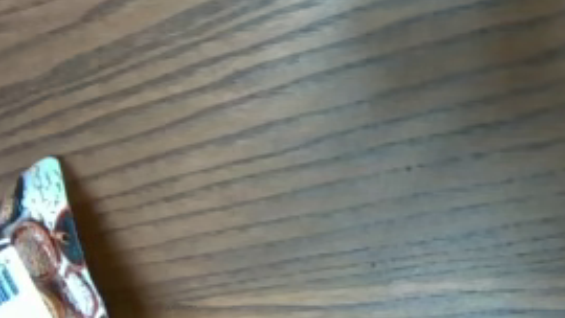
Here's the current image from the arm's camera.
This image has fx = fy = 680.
From where this photo was taken, how far away is the surface at (300, 262)?
approx. 10.0 inches
From where this photo was taken, how far away is the surface at (82, 38)?
approx. 9.9 inches
From where this photo was taken, how far away is the surface at (84, 149)?
approx. 10.5 inches
From where this photo was taken, how far away is the surface at (407, 65)?
approx. 8.6 inches
From where this photo was taken, how far away is the surface at (74, 220)?
approx. 10.6 inches
